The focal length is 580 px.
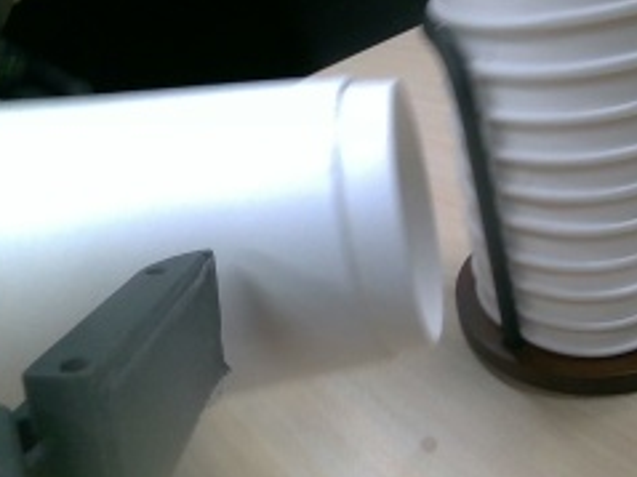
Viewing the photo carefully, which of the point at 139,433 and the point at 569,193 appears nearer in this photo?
the point at 139,433

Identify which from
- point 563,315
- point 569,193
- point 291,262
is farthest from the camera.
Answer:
point 563,315

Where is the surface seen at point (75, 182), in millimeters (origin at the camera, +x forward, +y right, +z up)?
(127, -49, 12)

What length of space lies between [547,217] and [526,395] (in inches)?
2.94

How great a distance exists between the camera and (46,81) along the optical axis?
0.214 meters

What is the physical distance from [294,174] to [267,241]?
0.015 metres

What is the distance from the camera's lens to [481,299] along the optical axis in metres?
0.233

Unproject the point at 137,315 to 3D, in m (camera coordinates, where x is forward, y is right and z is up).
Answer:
(0.078, -0.023, -0.010)

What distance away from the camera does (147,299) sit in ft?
0.270

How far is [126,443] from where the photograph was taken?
0.231 ft

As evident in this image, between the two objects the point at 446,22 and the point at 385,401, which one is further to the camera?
the point at 385,401

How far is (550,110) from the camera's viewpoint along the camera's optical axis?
15.3 cm

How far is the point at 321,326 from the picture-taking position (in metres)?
0.128

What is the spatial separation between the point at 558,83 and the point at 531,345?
10.3 cm

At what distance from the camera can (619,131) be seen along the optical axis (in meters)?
0.153

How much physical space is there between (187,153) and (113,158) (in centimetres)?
1.6

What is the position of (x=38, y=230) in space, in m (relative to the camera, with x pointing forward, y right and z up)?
(0.126, -0.056, 0.002)

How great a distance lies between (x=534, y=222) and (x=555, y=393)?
72mm

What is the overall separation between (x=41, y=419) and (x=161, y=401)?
0.049ft

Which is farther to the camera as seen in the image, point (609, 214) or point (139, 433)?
point (609, 214)

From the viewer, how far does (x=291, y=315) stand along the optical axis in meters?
0.126

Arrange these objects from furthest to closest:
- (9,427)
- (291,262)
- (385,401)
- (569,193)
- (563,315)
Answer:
(385,401) > (563,315) > (569,193) > (291,262) > (9,427)

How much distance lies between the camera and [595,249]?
174mm
